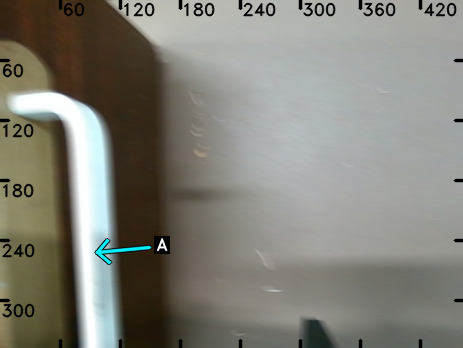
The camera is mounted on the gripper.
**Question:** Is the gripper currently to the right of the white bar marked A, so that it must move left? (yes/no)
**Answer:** Yes.

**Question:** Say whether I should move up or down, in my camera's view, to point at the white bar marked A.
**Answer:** In the wrist camera image, pointing straight at the white bar marked A requires the gripper to move up.

